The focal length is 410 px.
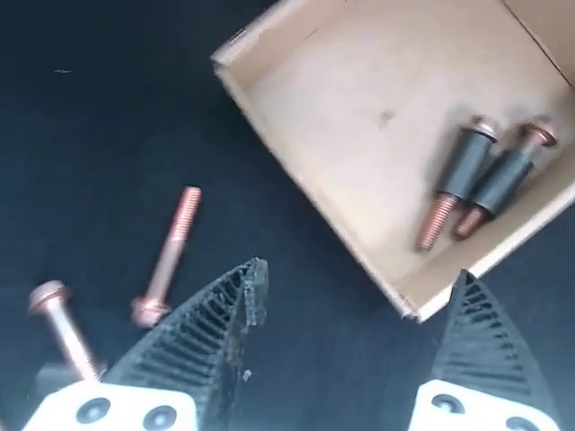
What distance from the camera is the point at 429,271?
21.5 cm

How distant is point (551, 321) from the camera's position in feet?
0.751

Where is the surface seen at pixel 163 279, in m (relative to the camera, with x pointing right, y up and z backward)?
(-0.066, -0.039, -0.228)

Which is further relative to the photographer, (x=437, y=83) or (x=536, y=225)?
(x=437, y=83)

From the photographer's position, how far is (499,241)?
7.60 inches

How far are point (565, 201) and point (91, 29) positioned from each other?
0.271m

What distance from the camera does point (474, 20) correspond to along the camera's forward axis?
0.752 feet

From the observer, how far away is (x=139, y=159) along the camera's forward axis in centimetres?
24.1

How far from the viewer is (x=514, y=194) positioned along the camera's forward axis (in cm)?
22.0

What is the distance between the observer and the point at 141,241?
0.788 feet

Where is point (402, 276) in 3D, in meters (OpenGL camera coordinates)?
(0.066, -0.037, -0.226)

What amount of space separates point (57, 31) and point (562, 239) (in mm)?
318

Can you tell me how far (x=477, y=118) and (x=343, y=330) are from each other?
0.456 feet

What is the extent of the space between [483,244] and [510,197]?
3.5 centimetres

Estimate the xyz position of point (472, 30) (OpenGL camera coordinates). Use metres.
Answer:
(0.106, 0.101, -0.229)

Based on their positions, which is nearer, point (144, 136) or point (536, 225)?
point (536, 225)

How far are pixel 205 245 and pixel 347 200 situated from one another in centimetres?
8.6

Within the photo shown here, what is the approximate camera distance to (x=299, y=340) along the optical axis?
23.5cm

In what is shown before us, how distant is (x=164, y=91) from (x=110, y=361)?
16.1 centimetres

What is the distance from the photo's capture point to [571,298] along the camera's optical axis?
229 mm

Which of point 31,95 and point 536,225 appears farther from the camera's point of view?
point 31,95
